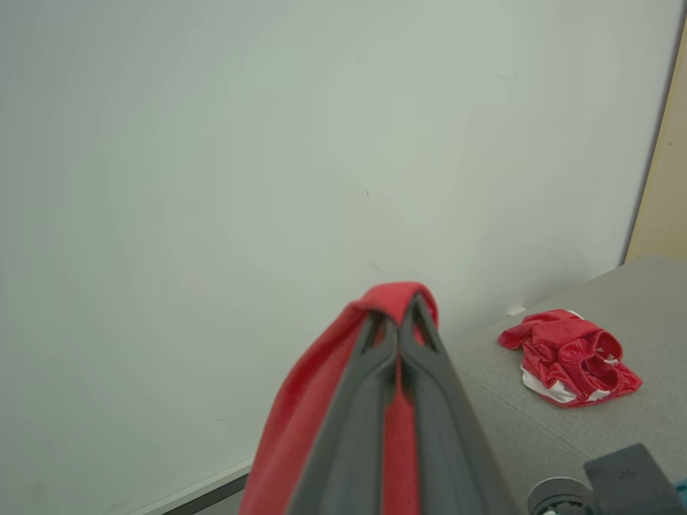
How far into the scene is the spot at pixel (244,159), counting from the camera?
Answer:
58.9 cm.
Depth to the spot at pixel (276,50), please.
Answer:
56.7 cm.
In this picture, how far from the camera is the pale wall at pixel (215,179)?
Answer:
57.7 cm.
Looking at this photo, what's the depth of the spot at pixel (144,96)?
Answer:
50.6 cm.
